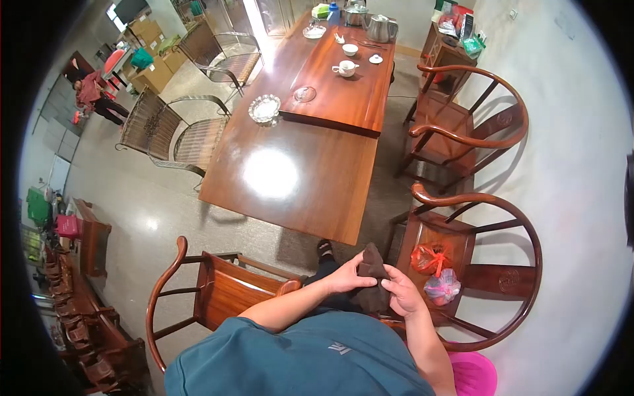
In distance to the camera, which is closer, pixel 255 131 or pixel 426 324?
pixel 426 324

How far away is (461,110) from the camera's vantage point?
4.101 ft

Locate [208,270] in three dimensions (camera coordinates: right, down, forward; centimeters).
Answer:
(-70.4, 40.7, 97.4)

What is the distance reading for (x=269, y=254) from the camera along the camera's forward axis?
144.9cm

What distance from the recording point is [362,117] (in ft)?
2.605

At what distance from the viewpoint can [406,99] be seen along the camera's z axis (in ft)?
6.219

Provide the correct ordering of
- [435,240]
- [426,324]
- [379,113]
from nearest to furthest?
[426,324]
[379,113]
[435,240]

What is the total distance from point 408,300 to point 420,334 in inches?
3.64

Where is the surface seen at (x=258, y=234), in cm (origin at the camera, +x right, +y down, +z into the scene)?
(-55.5, 26.9, 150.7)

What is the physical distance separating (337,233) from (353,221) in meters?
0.073

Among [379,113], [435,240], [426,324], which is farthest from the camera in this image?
[435,240]

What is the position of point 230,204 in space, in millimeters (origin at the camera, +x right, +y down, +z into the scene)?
(-421, 17, 793)

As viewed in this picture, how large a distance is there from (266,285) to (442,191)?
147.9cm

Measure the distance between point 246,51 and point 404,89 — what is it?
2337 millimetres

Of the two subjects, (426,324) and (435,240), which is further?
(435,240)

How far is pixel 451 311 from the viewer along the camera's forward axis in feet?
2.916

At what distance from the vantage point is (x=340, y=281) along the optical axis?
1.469 ft

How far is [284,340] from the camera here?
0.658ft

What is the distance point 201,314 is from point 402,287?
1.121 metres

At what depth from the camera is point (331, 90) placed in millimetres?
854

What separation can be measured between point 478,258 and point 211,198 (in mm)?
1435

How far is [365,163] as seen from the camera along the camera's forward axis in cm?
78.7
